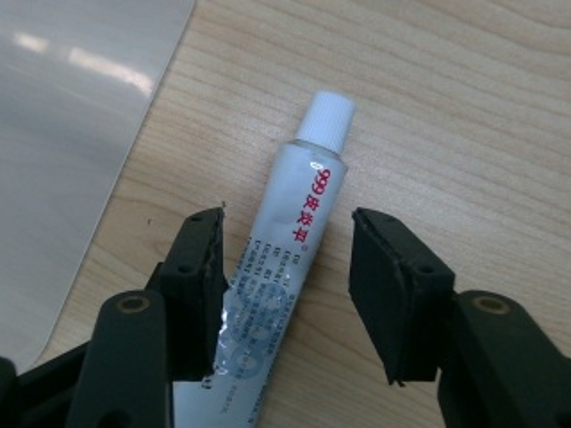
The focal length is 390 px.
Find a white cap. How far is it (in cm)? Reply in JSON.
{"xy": [327, 120], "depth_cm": 11.3}
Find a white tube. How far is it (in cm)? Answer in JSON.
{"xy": [218, 402], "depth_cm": 11.2}
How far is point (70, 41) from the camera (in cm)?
13.4
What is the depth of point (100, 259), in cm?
13.3
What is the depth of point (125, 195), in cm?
13.3
